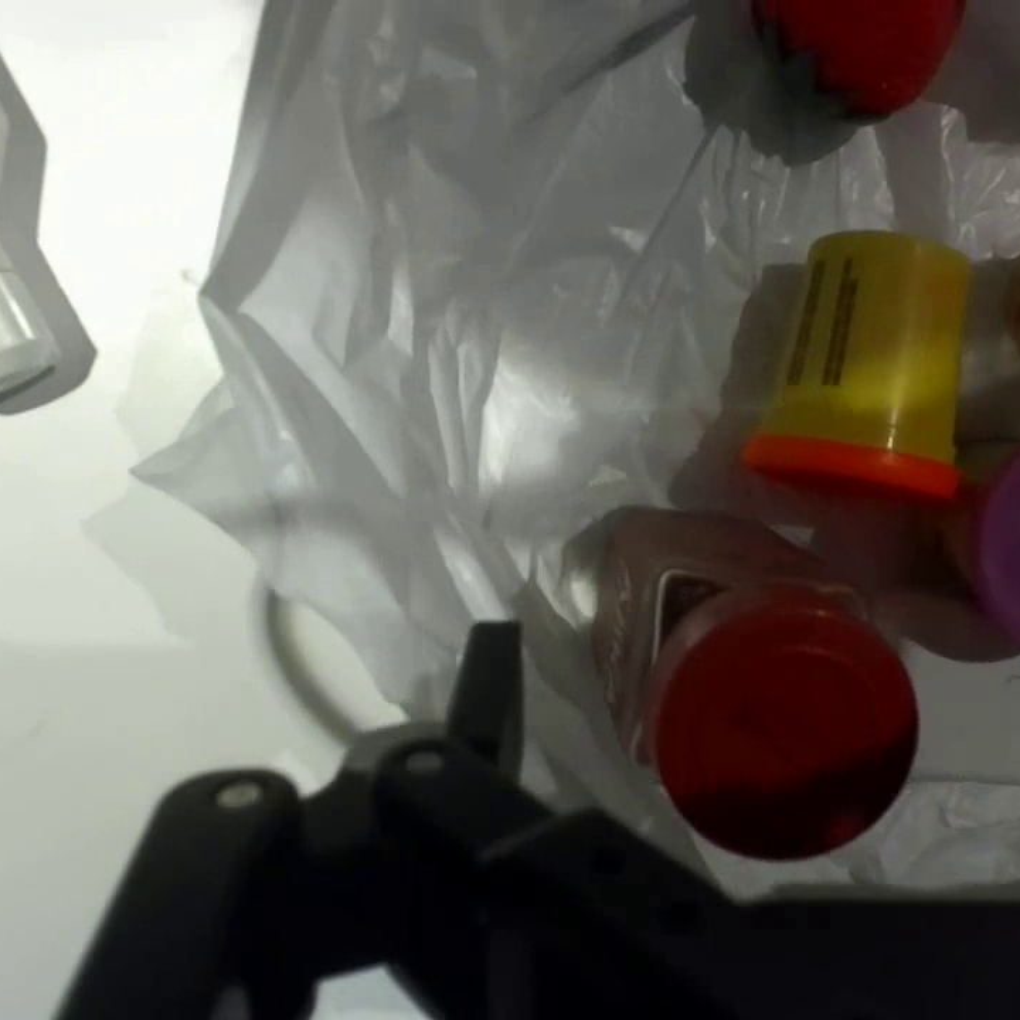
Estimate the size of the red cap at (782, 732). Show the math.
True size ≈ 4.5 cm
Endpoints: (782, 588), (782, 859)
Size in pixels = 859 - 588 = 271 px
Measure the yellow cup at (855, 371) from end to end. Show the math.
True size ≈ 5.9 cm
Endpoints: (850, 491), (863, 232)
Size in pixels = √((863 - 850)² + (491 - 232)²) = 259 px
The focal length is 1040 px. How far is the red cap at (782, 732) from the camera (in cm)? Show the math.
Distance from the camera = focal length · true size / size in pixels = 1040 · 4.5 / 271 = 17.3 cm
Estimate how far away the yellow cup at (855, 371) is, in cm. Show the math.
Distance from the camera = focal length · true size / size in pixels = 1040 · 5.9 / 259 = 23.7 cm
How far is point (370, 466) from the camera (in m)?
0.206
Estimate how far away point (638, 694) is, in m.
0.196
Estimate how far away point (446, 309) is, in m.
0.237
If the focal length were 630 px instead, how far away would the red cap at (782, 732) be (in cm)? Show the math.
Distance from the camera = focal length · true size / size in pixels = 630 · 4.5 / 271 = 10.5 cm
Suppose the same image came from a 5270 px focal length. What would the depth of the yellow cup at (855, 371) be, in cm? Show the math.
Distance from the camera = focal length · true size / size in pixels = 5270 · 5.9 / 259 = 120.1 cm
